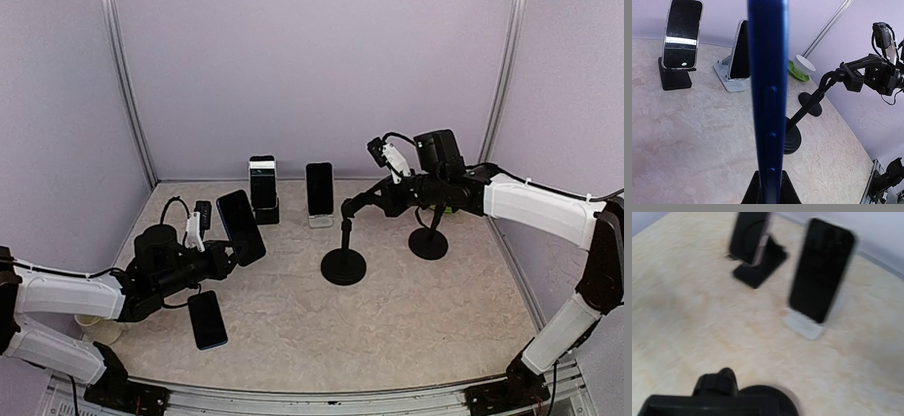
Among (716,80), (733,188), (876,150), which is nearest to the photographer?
(733,188)

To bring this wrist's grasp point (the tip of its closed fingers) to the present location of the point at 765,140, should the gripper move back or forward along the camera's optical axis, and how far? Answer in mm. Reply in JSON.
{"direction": "back", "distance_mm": 47}

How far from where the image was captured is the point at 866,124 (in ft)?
2.19

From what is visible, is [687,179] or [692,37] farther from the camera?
[692,37]

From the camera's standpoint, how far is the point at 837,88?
775 millimetres

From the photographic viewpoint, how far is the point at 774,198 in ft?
0.23

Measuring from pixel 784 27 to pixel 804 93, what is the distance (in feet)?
1.85

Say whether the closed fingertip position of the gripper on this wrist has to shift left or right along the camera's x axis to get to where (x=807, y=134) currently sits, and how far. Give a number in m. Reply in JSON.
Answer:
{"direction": "right", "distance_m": 0.115}

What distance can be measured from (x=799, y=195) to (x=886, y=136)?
2.036 ft

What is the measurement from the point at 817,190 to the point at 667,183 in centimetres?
31.3

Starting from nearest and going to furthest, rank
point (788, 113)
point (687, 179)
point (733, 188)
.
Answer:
point (687, 179) < point (733, 188) < point (788, 113)

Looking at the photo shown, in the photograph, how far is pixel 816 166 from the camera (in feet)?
1.18

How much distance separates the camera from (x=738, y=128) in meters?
0.32

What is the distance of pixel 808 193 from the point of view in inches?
11.30

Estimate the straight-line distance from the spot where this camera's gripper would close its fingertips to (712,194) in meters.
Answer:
0.16

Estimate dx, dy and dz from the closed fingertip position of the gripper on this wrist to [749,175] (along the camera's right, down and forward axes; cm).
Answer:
(-3.6, 8.3, 16.0)

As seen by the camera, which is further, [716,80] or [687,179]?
[716,80]

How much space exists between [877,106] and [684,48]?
0.82m

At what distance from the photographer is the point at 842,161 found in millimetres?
439

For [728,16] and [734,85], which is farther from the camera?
[728,16]

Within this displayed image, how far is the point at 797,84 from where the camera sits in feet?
2.11

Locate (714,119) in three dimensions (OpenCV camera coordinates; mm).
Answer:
(-111, 36, 295)

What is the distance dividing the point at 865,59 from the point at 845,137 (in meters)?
0.41

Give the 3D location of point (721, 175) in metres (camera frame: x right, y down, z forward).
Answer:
(-0.079, 0.123, 0.226)

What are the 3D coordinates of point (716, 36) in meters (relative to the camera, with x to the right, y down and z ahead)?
(-0.194, -0.244, 0.501)

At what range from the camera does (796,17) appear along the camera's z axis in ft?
2.02
